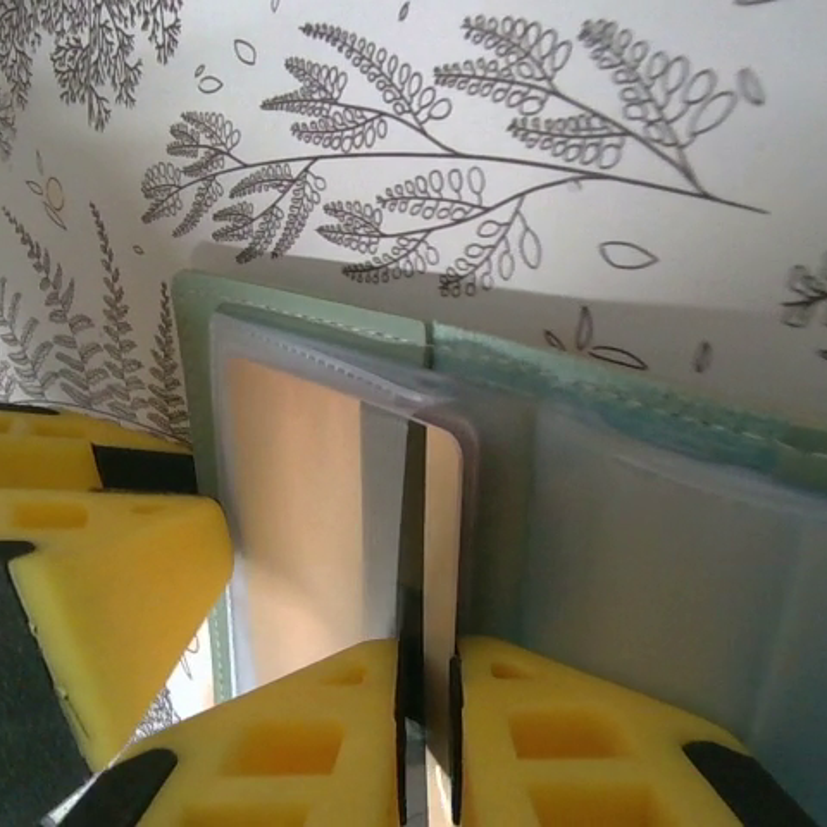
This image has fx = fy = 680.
three-part fingertip move to the thin card @ (x=441, y=569) = Right: 0.002 meters, up: 0.017 meters and forward: 0.000 meters.
